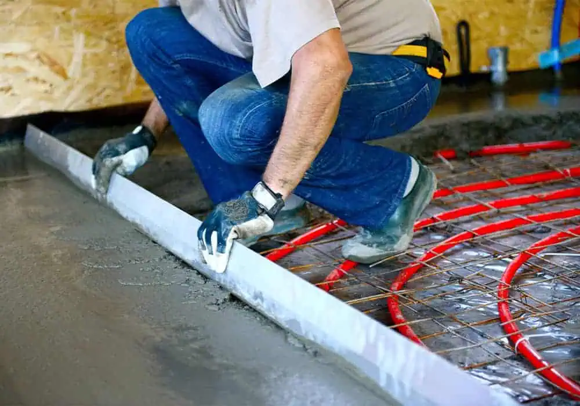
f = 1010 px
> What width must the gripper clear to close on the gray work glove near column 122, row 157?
About 0.11 meters.
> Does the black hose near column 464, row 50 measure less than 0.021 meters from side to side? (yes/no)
No.
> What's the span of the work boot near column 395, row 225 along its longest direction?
About 0.28 meters.
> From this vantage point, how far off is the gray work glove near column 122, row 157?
About 2.67 meters.
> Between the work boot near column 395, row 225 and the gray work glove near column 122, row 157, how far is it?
About 0.74 meters.
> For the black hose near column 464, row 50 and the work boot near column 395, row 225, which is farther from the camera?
The black hose.
